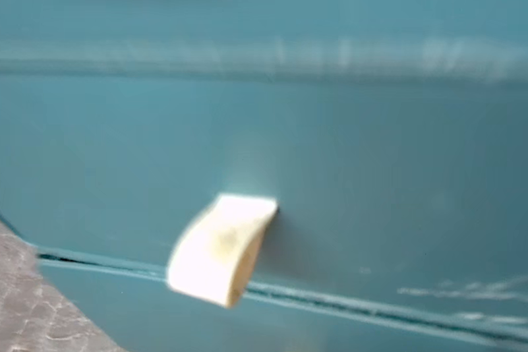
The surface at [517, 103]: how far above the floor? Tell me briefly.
It's 14.3 cm up.
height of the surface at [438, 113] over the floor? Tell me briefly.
It's 14.1 cm up.
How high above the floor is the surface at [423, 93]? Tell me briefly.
Its height is 14.4 cm.
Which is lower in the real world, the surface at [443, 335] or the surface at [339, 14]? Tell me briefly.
It's the surface at [443, 335].
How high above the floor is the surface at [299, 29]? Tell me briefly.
Its height is 15.5 cm.
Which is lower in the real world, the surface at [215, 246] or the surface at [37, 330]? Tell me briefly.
It's the surface at [37, 330].
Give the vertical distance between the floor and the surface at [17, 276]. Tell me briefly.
Its height is 0.0 cm.
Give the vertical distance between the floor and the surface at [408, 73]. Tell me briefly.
Its height is 14.8 cm.
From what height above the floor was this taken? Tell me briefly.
The camera is at 18.8 cm.
